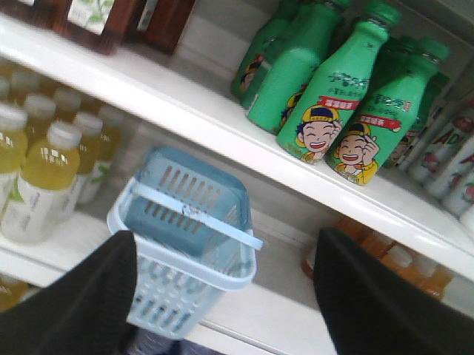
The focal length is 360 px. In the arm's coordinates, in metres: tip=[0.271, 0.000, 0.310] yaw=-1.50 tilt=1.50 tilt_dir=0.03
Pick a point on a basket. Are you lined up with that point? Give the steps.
Basket: at (185, 208)
Spot straight below the gripper: below the image
Offset right in the image ~ 0.035 m
Offset up in the image ~ 0.254 m
Image right, in the arm's axes = (cos(yaw), sin(yaw)) = (cos(-1.50), sin(-1.50)) = (0.071, -0.997)
Image up, in the arm's axes = (-sin(yaw), cos(yaw)) = (0.997, 0.071)
Move = offset right * image right + offset up * image up = 0.035 * (0.071, -0.997) + 0.254 * (0.997, 0.071) = (0.256, -0.017) m
Goal = tip + move = (0.271, 0.000) + (0.256, -0.017) = (0.527, -0.017) m
Length of the move = sqrt(0.256**2 + (-0.017)**2) = 0.257 m
Lined up (within 0.02 m)? 0.257 >= 0.02, so no
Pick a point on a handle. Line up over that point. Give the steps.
Handle: at (141, 188)
Spot straight below the gripper: below the image
Offset right in the image ~ -0.018 m
Offset up in the image ~ 0.266 m
Image right, in the arm's axes = (cos(yaw), sin(yaw)) = (cos(-1.50), sin(-1.50)) = (0.071, -0.997)
Image up, in the arm's axes = (-sin(yaw), cos(yaw)) = (0.997, 0.071)
Move = offset right * image right + offset up * image up = -0.018 * (0.071, -0.997) + 0.266 * (0.997, 0.071) = (0.264, 0.037) m
Goal = tip + move = (0.271, 0.000) + (0.264, 0.037) = (0.535, 0.037) m
Length of the move = sqrt(0.264**2 + 0.037**2) = 0.267 m
Already lined up (within 0.02 m)? 0.267 >= 0.02, so no
